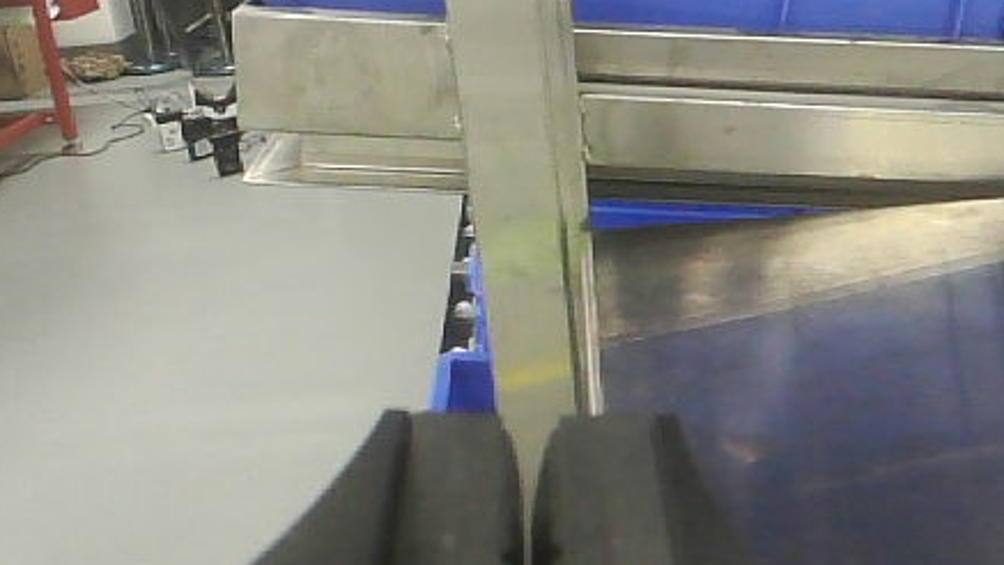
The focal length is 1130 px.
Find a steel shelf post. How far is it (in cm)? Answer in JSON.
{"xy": [508, 74], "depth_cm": 58.4}
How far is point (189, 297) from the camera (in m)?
2.43
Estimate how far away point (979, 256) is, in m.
0.53
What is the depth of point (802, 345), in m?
0.46
